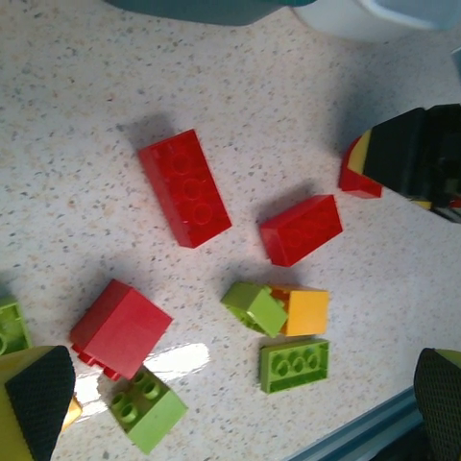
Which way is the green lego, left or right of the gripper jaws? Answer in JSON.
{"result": "left"}
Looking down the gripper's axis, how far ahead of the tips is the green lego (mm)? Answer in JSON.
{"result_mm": 65}
